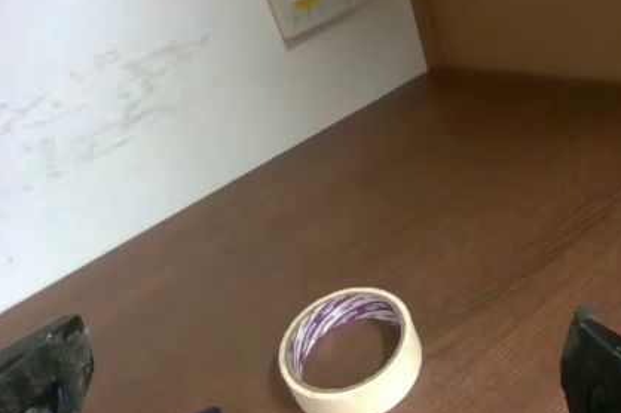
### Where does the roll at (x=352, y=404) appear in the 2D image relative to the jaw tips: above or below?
Below

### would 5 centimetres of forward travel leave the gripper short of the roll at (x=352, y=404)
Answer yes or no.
Yes

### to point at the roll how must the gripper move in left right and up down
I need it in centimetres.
right: 1.4, down: 16.7

